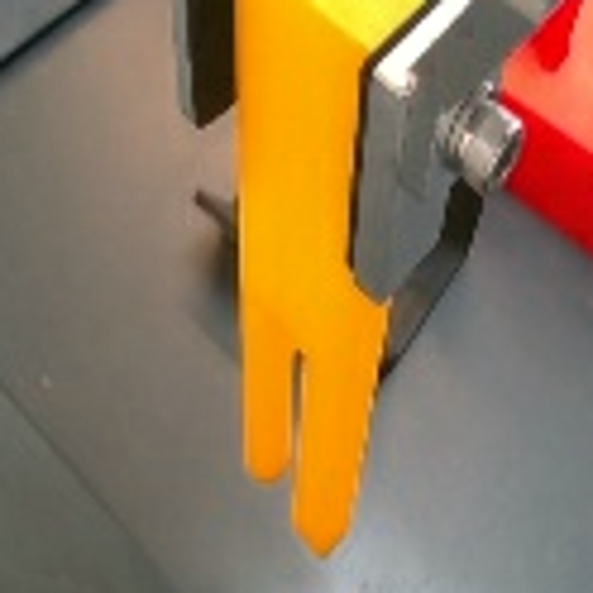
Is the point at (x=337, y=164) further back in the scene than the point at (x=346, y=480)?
Nope

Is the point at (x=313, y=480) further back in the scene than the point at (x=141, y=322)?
Nope

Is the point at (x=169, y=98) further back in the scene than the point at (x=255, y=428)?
Yep

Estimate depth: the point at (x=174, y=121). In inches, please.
18.7 in

